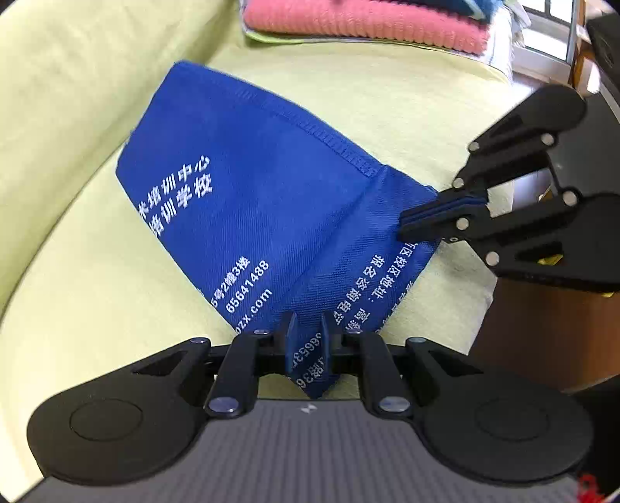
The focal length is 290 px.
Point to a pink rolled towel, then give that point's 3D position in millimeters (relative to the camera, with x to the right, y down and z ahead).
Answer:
(368,23), at (98, -424, 391)

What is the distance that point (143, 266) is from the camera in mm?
228

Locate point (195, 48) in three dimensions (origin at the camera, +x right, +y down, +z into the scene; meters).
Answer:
(-0.248, -0.434, 0.449)

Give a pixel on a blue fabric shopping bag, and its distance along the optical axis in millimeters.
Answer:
[240, 193], 196 millimeters

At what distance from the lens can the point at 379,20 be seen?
14.76 inches

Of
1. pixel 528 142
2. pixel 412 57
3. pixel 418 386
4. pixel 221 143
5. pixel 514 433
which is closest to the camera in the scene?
pixel 514 433

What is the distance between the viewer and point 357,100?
0.30 meters

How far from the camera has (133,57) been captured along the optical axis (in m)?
0.34

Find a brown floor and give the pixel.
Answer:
(543, 329)

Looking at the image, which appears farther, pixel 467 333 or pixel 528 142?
pixel 467 333

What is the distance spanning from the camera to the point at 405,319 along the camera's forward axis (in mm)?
168

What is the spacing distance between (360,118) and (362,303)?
0.20m

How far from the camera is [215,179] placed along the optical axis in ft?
0.66

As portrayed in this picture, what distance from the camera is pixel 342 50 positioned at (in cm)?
43.1

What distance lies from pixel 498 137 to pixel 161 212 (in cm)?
25.1

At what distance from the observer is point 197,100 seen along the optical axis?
0.22m

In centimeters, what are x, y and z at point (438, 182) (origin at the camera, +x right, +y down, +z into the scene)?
(9.9, -5.9, 21.2)

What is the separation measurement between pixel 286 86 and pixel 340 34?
0.804 feet

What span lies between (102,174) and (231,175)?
32.5 cm
